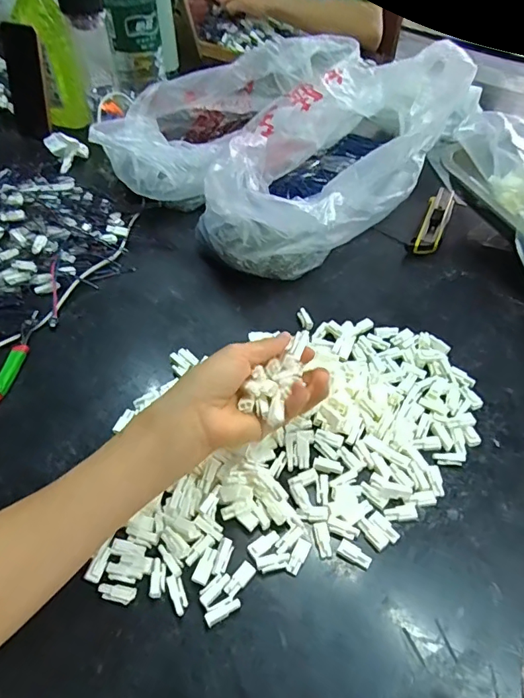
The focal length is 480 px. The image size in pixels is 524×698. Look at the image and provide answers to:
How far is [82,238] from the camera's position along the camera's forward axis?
0.609 metres

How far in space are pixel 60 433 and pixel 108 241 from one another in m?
0.279

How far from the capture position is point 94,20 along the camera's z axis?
73.4 cm

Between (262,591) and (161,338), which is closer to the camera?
(262,591)

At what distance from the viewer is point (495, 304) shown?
1.810ft

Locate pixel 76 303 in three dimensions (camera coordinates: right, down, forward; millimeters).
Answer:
(-213, -52, 556)

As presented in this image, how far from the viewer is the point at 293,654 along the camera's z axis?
0.322 meters

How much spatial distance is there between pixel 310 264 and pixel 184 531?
0.346m

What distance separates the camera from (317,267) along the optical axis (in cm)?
59.6

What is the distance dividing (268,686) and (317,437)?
186 millimetres

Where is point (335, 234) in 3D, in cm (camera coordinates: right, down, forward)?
(8.9, -13.8, 58.6)

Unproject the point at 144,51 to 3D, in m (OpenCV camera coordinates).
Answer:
(-0.210, -0.531, 0.863)

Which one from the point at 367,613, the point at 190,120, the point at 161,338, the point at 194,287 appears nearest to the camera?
the point at 367,613

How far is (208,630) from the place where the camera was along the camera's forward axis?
331mm

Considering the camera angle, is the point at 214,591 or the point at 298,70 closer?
the point at 214,591

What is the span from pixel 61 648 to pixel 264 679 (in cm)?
13.6

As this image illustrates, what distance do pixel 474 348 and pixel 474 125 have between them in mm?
259

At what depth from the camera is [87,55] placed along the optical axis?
781 mm

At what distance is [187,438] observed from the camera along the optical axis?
0.324 metres

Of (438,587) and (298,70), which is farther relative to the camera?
(298,70)

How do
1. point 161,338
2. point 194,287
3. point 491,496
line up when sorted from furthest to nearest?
point 194,287 → point 161,338 → point 491,496

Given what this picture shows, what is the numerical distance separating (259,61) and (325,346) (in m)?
0.529

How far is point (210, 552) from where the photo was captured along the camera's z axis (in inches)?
14.15
